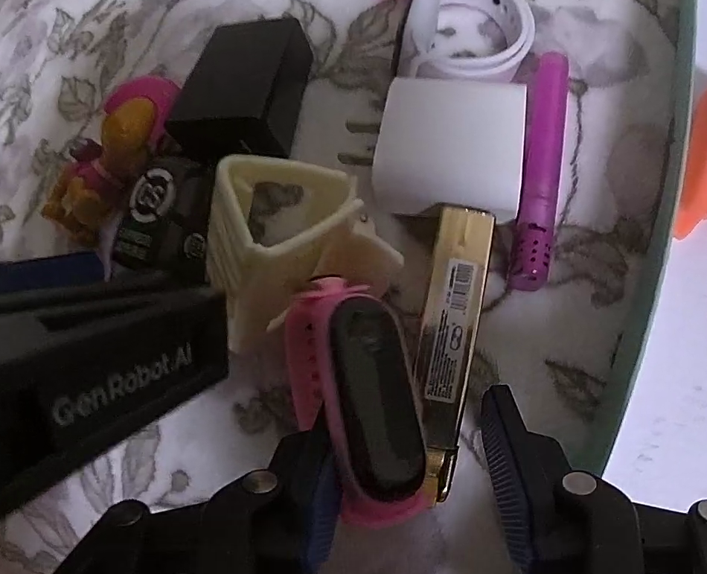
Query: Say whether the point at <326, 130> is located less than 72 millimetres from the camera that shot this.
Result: no
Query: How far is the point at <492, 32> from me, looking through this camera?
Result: about 155 millimetres
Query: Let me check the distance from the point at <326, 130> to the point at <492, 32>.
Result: about 77 millimetres
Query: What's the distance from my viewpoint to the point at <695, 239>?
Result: about 117 millimetres
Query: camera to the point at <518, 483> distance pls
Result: about 76 millimetres
